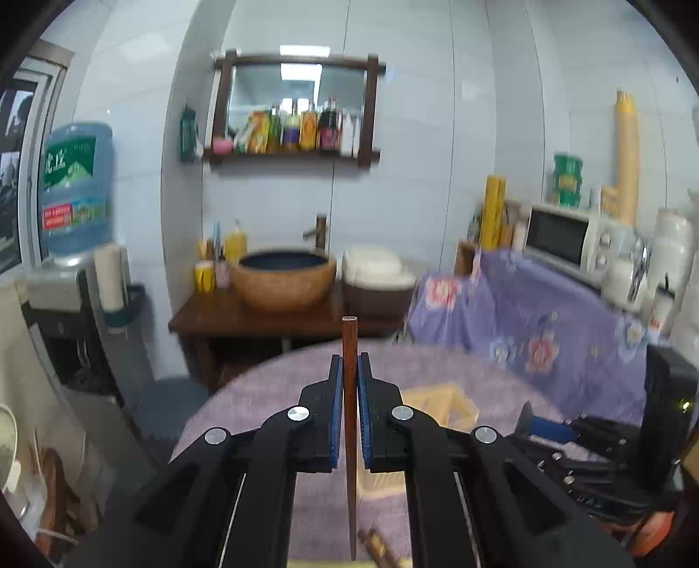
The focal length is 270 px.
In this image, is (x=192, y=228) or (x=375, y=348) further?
(x=192, y=228)

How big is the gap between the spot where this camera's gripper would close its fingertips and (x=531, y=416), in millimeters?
205

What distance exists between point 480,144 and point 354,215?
0.82 metres

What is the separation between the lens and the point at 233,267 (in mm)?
837

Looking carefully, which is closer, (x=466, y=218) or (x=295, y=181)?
(x=295, y=181)

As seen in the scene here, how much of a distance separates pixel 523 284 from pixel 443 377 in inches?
23.96

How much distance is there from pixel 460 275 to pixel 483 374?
2.864 ft

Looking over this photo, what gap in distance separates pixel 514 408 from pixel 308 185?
43.67 inches

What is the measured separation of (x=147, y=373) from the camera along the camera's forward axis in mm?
784

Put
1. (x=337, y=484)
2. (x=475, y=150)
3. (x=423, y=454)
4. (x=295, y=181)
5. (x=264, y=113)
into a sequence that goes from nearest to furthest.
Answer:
1. (x=423, y=454)
2. (x=337, y=484)
3. (x=264, y=113)
4. (x=295, y=181)
5. (x=475, y=150)

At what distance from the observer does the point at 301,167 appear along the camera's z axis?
42.00 inches

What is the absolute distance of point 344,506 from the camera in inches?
11.51

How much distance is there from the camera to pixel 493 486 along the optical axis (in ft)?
0.15

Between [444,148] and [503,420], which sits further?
[444,148]

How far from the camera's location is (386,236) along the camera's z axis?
126.3 cm

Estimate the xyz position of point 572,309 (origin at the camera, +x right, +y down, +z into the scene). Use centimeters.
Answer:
(72.8, 5.4, 65.5)

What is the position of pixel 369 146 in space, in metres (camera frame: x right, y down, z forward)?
(0.084, -0.646, 1.052)

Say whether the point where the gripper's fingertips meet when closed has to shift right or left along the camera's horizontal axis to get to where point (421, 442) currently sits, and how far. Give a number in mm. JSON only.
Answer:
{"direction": "right", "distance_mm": 20}

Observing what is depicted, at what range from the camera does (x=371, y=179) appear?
3.770 feet

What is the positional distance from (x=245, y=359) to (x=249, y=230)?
56.3cm

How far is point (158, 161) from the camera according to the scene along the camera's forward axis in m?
0.60

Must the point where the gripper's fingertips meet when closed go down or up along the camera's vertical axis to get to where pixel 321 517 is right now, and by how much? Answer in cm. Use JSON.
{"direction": "down", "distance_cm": 27.3}

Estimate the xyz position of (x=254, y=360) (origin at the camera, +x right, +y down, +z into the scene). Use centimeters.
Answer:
(-38.9, 27.0, 101.3)

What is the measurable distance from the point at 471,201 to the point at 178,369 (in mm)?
1590

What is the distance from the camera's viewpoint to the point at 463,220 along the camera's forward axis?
1.31 meters

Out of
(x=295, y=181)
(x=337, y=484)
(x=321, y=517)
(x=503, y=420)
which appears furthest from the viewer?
(x=295, y=181)

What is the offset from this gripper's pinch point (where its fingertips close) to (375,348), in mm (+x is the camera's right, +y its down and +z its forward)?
(68, 109, 568)
